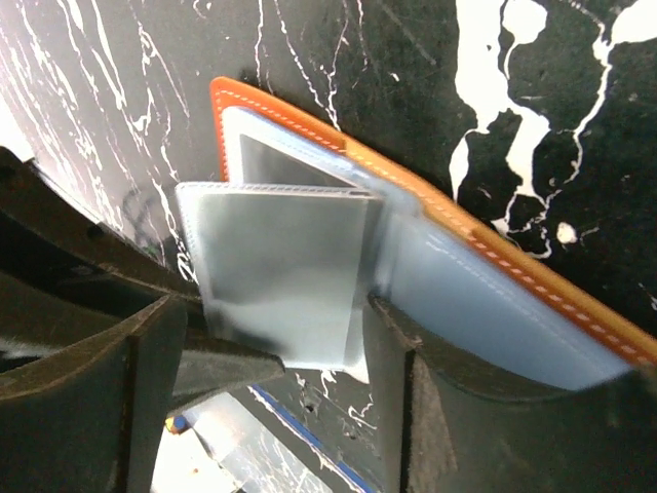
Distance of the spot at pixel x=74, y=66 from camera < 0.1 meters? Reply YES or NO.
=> NO
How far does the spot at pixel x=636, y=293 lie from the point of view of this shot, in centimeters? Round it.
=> 9 centimeters from the camera.
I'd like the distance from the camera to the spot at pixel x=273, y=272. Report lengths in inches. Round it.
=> About 5 inches from the camera.
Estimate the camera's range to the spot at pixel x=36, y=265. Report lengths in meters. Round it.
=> Estimated at 0.14 meters.
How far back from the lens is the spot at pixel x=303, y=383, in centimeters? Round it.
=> About 26 centimeters.
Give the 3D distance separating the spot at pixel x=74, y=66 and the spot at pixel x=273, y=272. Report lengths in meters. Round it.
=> Close to 0.22 meters.
